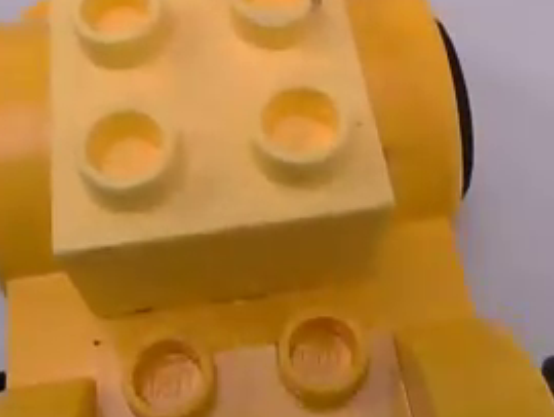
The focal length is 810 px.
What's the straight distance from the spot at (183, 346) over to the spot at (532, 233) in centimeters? Between the spot at (183, 346) and the spot at (532, 233), the distance is 5.8 cm.
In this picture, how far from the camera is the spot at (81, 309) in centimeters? From the look of it, the spot at (81, 309) is 8.9 cm from the camera.
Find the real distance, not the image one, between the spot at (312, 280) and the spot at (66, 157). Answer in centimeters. Straight-line distance, the spot at (312, 280) to the spot at (66, 157): 2.9 cm.
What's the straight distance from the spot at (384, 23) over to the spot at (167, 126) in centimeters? In the real scene, the spot at (384, 23) and the spot at (167, 126) are separated by 3.1 cm, point to point.
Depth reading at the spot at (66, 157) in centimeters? The depth of the spot at (66, 157) is 7.8 cm.
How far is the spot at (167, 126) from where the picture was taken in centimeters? The distance between the camera and the spot at (167, 126) comes out to 7.6 cm.
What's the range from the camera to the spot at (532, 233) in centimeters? Looking through the camera, the spot at (532, 233) is about 11.7 cm away.
